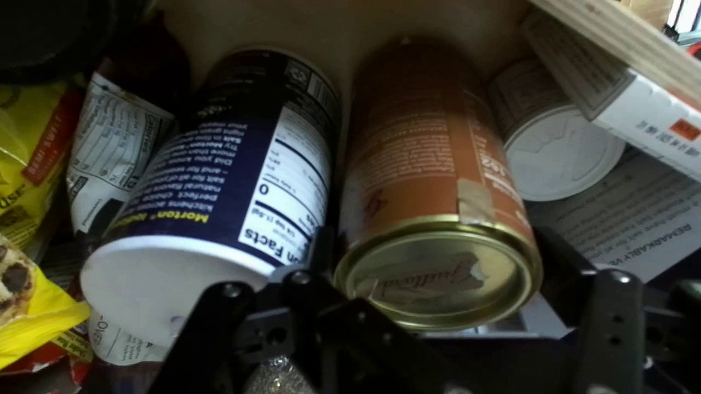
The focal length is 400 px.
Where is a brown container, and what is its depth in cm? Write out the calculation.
Pixel: (422, 147)
Edges: (340, 215), (506, 160)
Apparent span = sqrt((506 - 340)^2 + (215 - 160)^2) = 175 px
True span: about 6.9 cm
Depth = focal length * true span / apparent span = 400 * 6.9 / 175 = 15.8 cm
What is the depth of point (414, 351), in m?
0.079
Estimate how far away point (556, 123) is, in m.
0.197
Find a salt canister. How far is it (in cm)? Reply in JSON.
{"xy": [235, 147], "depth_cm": 15.8}
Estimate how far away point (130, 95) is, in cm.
17.2
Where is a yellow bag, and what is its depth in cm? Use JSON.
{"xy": [33, 142], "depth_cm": 15.7}
